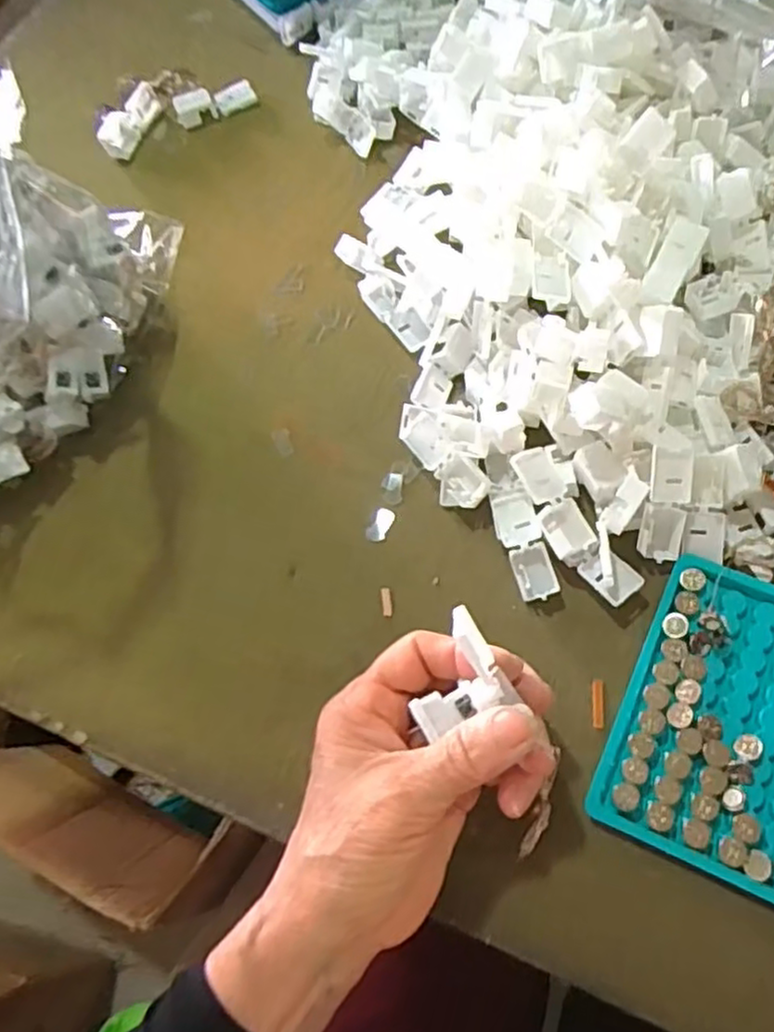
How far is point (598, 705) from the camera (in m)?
0.321
